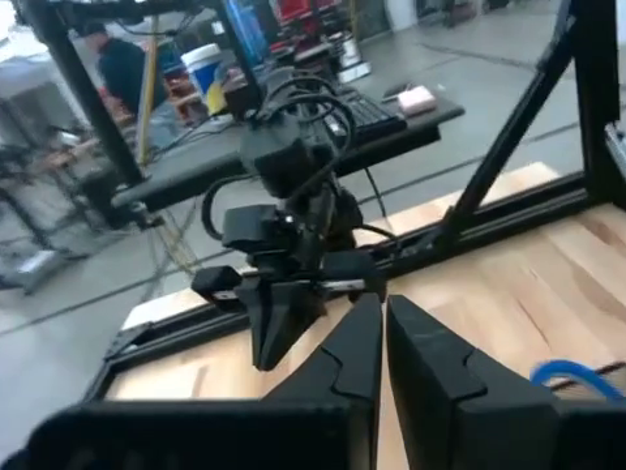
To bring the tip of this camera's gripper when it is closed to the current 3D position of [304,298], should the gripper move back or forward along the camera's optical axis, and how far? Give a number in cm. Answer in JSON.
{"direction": "forward", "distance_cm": 26.8}

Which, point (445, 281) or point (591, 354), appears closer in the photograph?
point (591, 354)

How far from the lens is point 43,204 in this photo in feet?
12.520

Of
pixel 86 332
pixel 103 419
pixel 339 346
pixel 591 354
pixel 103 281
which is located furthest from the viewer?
pixel 103 281

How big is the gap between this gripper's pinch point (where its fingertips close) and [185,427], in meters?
0.078

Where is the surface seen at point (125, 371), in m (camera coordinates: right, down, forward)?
(-0.272, 0.200, 0.635)

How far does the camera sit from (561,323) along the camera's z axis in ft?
1.323

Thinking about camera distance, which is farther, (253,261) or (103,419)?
(253,261)

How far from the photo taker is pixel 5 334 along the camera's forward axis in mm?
3243

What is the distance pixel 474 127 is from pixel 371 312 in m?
2.952

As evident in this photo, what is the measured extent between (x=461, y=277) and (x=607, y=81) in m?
0.285

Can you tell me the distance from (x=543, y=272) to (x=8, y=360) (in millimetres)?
3347

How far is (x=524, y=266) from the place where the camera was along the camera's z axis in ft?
1.619

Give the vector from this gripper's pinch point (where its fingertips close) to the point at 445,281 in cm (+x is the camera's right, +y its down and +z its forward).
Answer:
(15.2, 3.9, 42.2)

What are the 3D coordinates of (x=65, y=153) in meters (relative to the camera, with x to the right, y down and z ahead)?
(-2.133, -0.706, 3.812)

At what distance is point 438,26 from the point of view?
4.548 meters

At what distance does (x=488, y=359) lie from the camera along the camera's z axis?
68 mm

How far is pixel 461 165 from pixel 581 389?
2260 millimetres

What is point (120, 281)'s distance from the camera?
10.625 feet

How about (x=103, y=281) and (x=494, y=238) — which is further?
(x=103, y=281)

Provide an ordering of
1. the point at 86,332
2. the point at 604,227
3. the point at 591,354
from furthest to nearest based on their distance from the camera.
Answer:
1. the point at 86,332
2. the point at 604,227
3. the point at 591,354

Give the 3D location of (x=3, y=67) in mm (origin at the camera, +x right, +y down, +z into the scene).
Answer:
(-2478, -1346, 3573)

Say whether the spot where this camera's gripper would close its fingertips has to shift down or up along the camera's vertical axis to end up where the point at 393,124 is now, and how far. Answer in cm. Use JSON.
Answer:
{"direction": "up", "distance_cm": 26.7}

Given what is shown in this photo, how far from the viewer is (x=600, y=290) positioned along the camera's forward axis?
1.368ft

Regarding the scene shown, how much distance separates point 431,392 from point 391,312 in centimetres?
2.7

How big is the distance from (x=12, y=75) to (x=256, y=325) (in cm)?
423.3

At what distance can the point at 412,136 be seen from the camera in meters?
0.944
